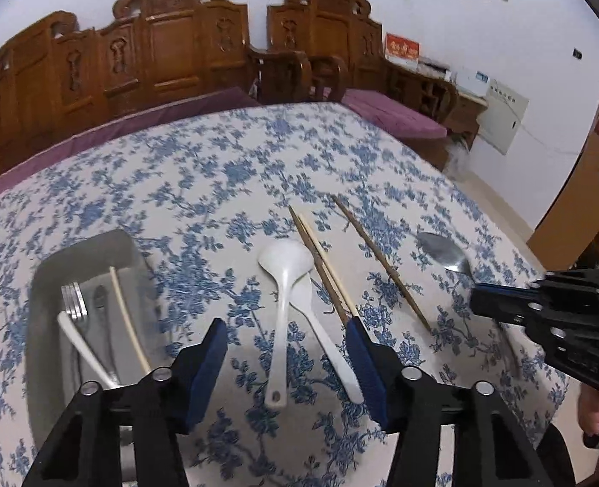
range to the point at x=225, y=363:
186 mm
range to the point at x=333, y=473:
134 mm
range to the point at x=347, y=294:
240 mm
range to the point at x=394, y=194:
370 mm
